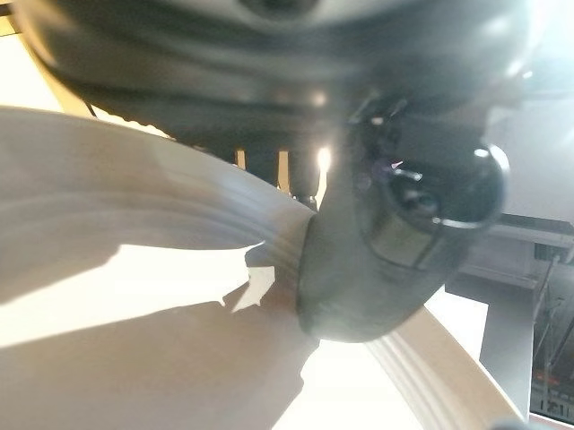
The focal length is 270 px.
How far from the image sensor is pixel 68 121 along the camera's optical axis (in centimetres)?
6.5

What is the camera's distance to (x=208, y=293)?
0.091 metres

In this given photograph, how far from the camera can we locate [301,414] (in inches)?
2.86

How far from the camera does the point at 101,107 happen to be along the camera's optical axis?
0.067 m

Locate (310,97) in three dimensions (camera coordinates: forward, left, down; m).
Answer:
(0.078, -0.003, -0.037)

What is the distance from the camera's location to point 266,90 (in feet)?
0.259

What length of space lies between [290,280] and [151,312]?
42mm

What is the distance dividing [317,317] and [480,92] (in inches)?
2.82

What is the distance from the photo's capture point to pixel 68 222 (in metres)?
0.074

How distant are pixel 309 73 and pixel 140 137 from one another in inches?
1.78

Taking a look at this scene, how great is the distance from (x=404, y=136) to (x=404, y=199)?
0.020 metres

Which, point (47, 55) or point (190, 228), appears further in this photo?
point (190, 228)

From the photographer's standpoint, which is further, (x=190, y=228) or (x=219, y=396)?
(x=190, y=228)

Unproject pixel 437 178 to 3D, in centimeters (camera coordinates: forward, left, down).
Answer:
(5.0, -2.6, -0.9)

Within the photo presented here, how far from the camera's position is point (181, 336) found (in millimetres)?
77

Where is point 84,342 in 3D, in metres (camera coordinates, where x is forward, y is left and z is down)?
(0.066, 0.052, 0.028)

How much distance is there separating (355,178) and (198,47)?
45 millimetres

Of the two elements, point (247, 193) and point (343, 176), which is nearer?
point (343, 176)

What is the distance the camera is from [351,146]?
67mm

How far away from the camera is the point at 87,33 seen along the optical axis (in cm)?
6.4

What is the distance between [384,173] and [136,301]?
7.7 cm
